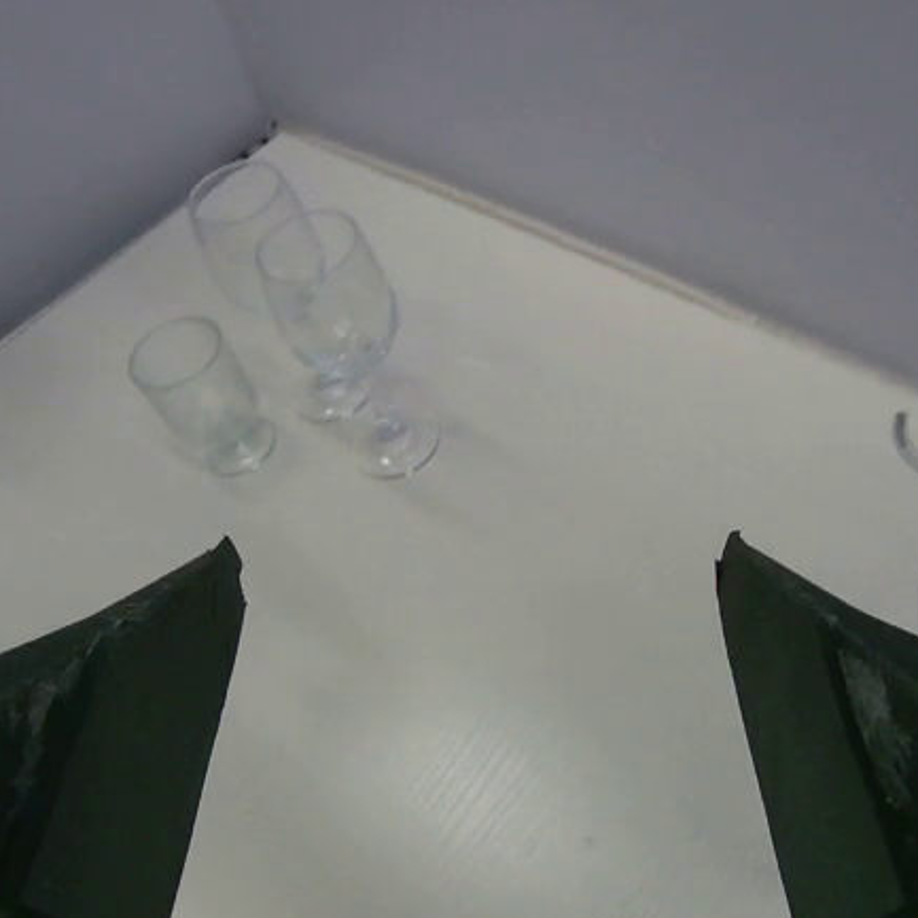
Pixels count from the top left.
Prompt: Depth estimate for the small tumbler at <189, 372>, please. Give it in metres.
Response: 0.587 m.

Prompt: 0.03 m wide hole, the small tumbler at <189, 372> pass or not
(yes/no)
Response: No.

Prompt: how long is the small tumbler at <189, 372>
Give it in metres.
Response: 0.131 m.

